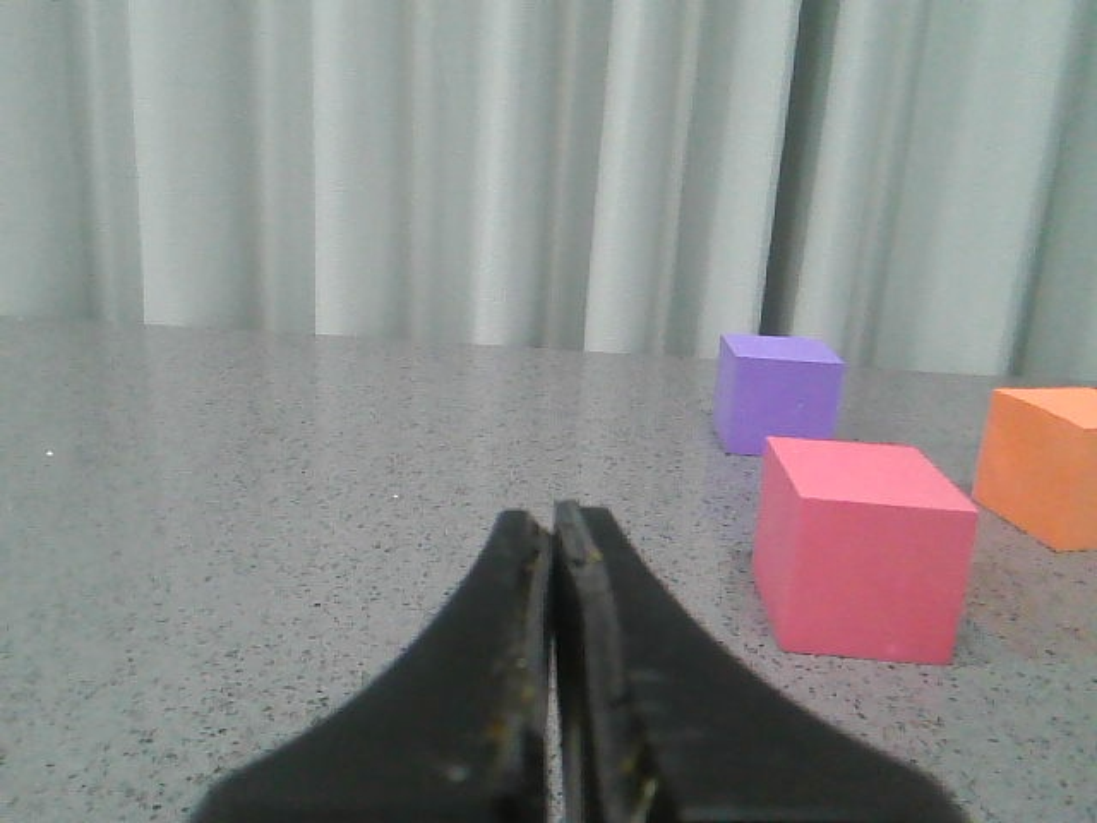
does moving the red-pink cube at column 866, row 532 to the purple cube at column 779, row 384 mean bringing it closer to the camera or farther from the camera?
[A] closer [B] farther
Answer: B
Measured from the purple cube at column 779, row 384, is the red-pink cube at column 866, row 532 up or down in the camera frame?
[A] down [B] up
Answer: A
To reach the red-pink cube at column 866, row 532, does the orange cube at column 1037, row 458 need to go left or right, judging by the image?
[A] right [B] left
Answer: B
